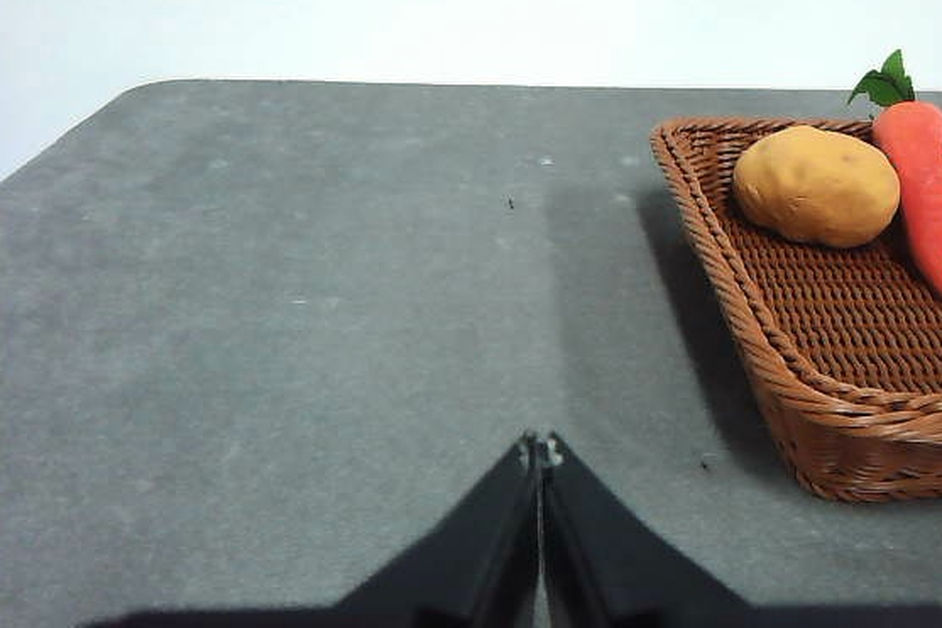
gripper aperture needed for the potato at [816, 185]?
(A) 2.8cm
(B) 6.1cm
B

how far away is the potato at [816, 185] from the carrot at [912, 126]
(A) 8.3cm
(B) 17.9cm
A

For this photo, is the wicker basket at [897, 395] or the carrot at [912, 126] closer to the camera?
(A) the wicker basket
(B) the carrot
A

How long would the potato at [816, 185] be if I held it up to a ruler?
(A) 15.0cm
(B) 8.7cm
B

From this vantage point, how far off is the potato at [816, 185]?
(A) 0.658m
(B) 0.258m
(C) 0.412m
C

